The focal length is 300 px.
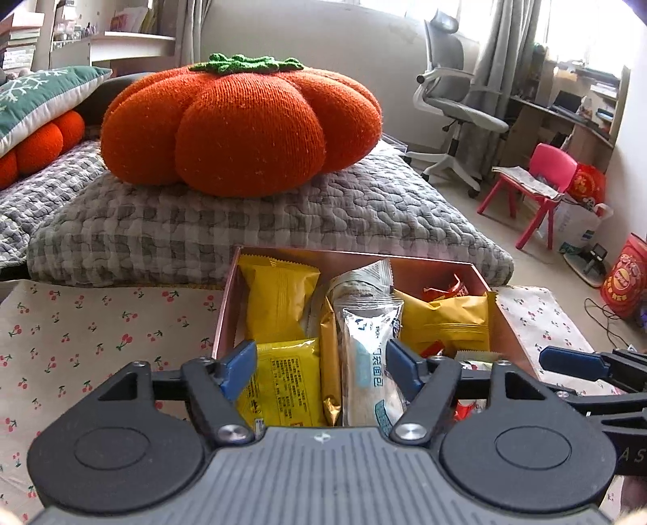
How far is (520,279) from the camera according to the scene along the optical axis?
99.5 centimetres

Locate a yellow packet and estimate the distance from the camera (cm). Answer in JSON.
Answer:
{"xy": [283, 380], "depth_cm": 17.8}

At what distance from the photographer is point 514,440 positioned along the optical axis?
0.161 ft

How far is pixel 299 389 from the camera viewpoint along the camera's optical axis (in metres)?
0.177

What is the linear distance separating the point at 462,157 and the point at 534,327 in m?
1.844

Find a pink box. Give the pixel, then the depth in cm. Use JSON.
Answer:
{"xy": [227, 307], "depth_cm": 21.6}

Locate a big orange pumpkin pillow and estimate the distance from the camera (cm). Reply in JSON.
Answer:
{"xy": [243, 129], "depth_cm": 22.9}

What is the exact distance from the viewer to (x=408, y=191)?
371 mm

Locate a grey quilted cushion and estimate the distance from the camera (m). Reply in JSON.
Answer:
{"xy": [243, 226], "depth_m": 0.291}

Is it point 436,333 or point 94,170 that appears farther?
point 94,170

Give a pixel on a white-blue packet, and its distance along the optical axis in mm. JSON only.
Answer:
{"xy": [370, 351], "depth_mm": 189}

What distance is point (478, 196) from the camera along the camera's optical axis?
160.6 centimetres

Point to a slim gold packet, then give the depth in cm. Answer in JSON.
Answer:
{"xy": [330, 355], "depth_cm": 19.1}

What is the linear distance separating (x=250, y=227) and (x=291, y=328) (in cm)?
12.7

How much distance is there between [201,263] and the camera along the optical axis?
0.285 metres

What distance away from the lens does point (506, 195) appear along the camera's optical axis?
1.727m

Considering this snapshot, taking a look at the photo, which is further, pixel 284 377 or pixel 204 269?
pixel 204 269

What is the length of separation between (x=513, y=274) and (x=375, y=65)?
1654 mm

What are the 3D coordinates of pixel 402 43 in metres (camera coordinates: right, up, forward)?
(0.572, 1.620, 1.589)

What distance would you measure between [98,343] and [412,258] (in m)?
0.320

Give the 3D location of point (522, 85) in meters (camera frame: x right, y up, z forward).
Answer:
(1.549, 1.450, 1.571)

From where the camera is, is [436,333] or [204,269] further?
[204,269]

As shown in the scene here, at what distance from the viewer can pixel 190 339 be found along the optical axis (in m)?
0.240
